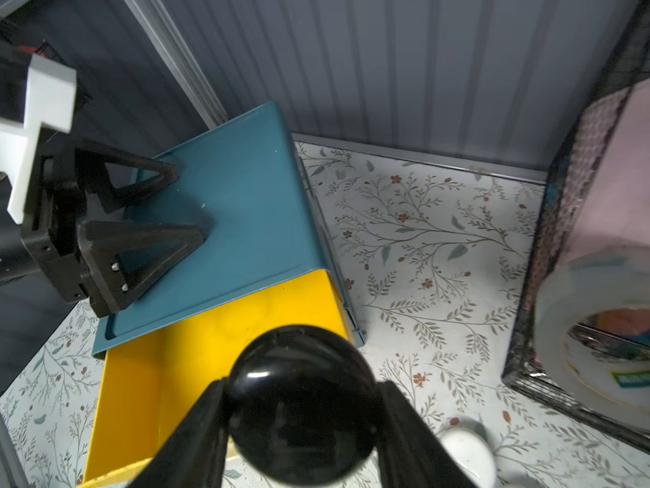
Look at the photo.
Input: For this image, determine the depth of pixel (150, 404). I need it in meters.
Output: 0.221
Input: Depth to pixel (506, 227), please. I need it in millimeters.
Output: 388
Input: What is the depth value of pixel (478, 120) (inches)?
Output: 16.5
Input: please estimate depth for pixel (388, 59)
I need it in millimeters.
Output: 404
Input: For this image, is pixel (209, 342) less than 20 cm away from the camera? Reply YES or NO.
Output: NO.
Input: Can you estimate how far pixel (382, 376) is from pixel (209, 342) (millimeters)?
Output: 211
